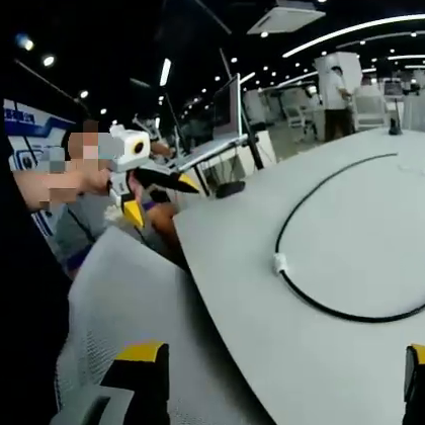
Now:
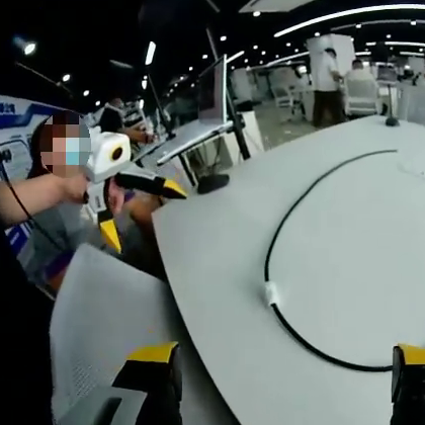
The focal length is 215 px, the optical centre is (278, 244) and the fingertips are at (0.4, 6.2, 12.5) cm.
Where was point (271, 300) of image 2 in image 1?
[280, 267]
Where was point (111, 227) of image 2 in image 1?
[134, 206]
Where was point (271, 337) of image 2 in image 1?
[280, 298]
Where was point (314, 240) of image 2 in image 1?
[320, 224]
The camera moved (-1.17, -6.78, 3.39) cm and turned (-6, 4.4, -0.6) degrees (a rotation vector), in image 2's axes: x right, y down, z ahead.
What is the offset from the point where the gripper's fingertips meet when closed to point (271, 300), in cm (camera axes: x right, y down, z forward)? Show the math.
Same point in image 1: (280, 267)
Lens distortion: small
Corrected for the turn = (280, 267) rotated by (6, -4.4, 0.6) degrees = (263, 244)
Shift in y = 244 - 300 = -56 px
Pixels from centre = 244 - 244 = 0 px
Depth = (focal length · move down - pixels from centre · move ahead) / shift = (215 · (-6.78) - 0 · 3.39) / (-56) = (-1457.7 - 0) / (-56) = -1457.7 / (-56) = 26.0 cm
Right of the camera ≈ -0.8 cm
Down from the camera ≈ 7.0 cm
Offset = (right, down, depth) - fingertips = (-0.8, 7.0, 26.0) - (0.4, 6.2, 12.5) = (-1.2, 0.8, 13.5) cm
Is that point where the fingertips would close? no
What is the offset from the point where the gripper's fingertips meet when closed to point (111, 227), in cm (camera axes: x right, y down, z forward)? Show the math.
Same point in image 1: (134, 206)
Lens distortion: too large to triangulate
Depth ≈ 21.7 cm
Right of the camera ≈ -21.7 cm
Down from the camera ≈ -2.2 cm
Offset = (right, down, depth) - fingertips = (-21.7, -2.2, 21.7) - (0.4, 6.2, 12.5) = (-22.1, -8.4, 9.2) cm
Is that point where the fingertips would close? no
